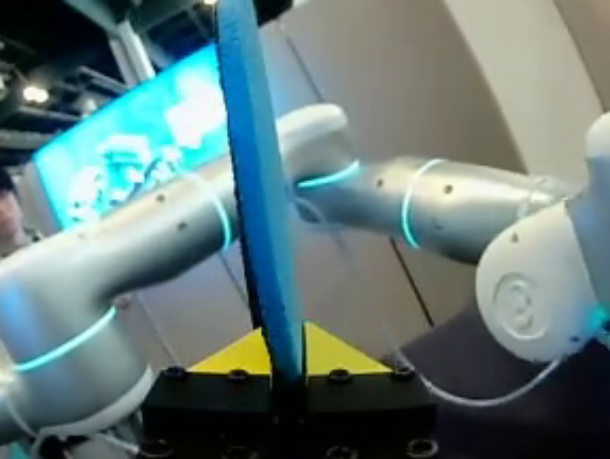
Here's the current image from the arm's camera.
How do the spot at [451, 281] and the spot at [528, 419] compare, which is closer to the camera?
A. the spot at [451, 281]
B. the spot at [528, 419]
B.
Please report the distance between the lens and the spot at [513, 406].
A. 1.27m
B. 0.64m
B.
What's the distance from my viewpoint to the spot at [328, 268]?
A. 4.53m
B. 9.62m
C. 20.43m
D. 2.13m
D.
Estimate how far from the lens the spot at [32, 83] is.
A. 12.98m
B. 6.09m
B.
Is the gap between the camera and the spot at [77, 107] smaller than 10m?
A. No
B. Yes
B.
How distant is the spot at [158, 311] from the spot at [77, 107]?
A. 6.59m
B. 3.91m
A.
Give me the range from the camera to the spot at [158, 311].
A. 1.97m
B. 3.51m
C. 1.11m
A.
